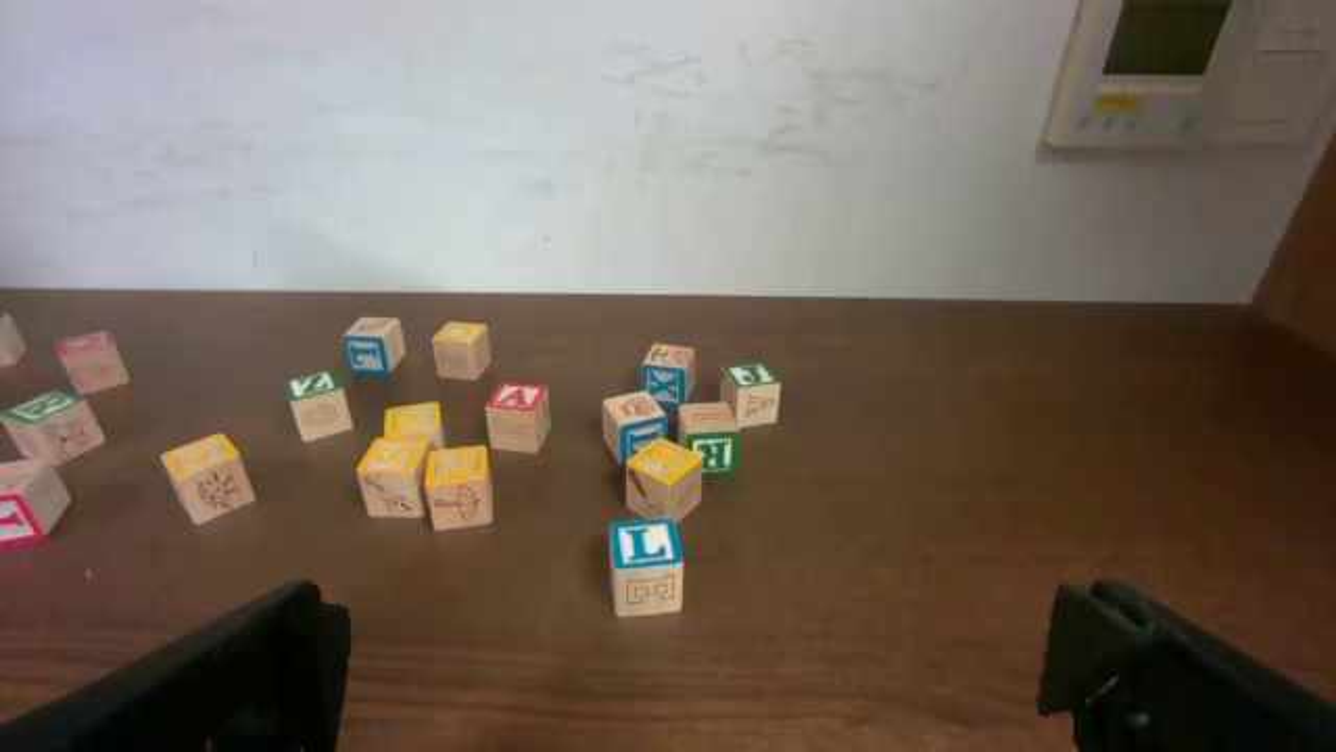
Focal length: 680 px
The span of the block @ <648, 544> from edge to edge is 31 millimetres.
